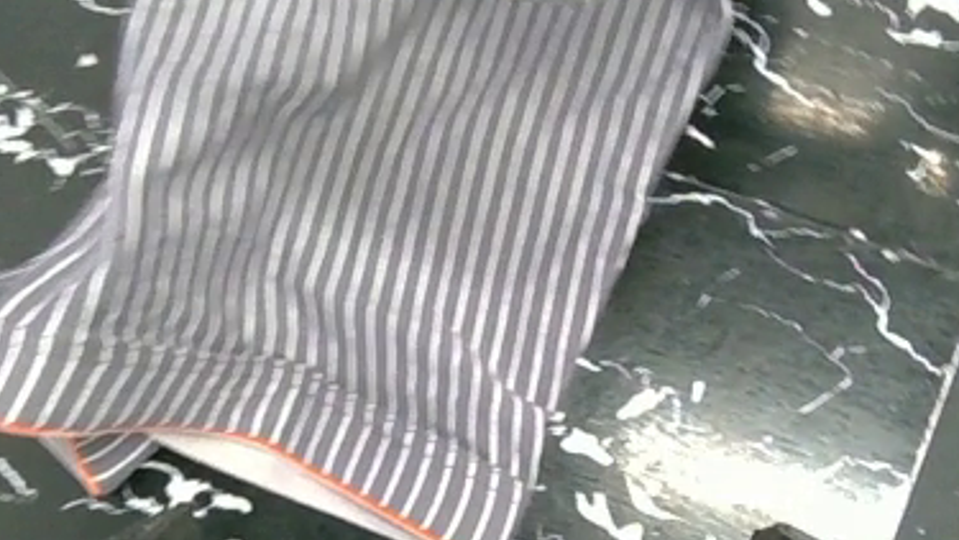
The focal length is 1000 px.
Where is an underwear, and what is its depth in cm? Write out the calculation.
Pixel: (328, 282)
Edge pixels: (117, 106), (597, 315)
Size in pixels = √((597 − 117)² + (315 − 106)²) = 524 px
Real size ≈ 14.8 cm
Depth = focal length × real size ÷ size in pixels = 1000 × 14.8 ÷ 524 = 28.2 cm
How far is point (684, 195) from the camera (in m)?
0.296
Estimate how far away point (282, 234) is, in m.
0.303
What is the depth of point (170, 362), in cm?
27.0
